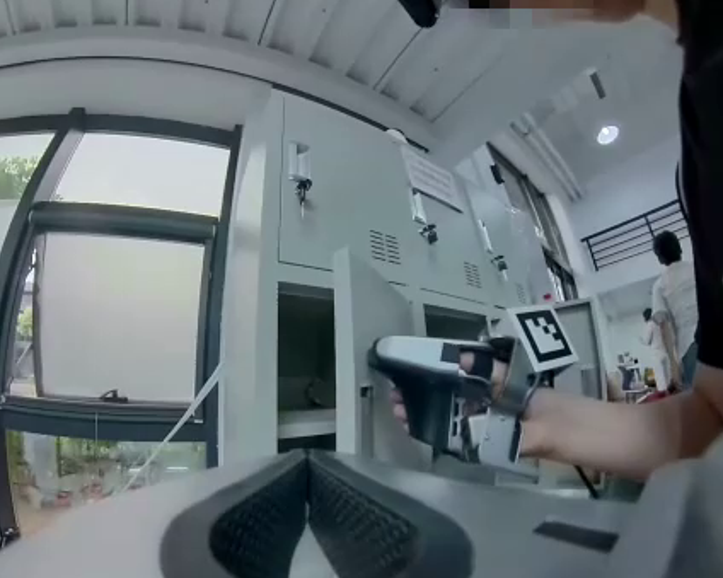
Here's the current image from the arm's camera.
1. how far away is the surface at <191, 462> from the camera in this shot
Around 31.2 inches
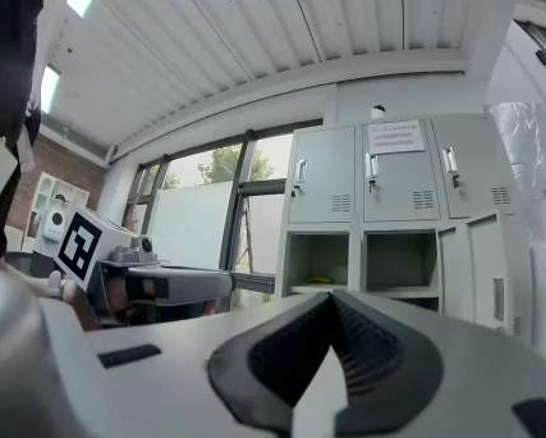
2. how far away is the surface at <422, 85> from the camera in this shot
Around 38.5 inches
